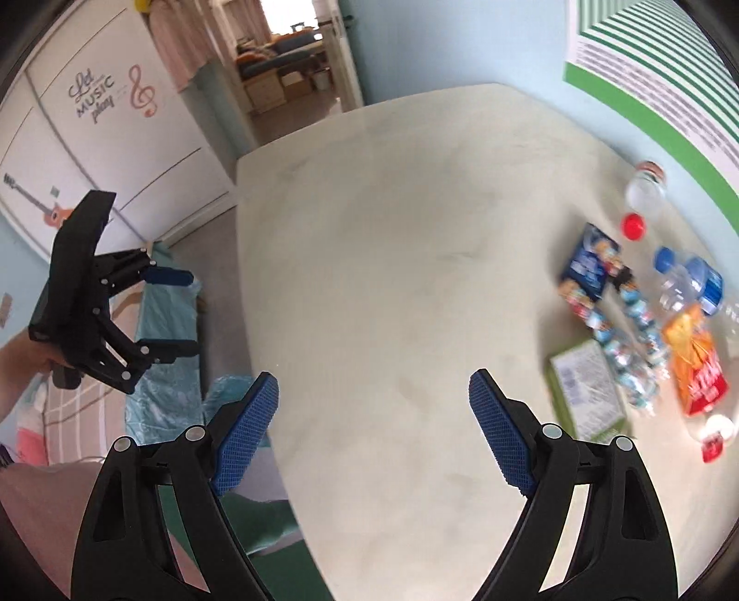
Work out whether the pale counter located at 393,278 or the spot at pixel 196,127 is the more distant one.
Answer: the spot at pixel 196,127
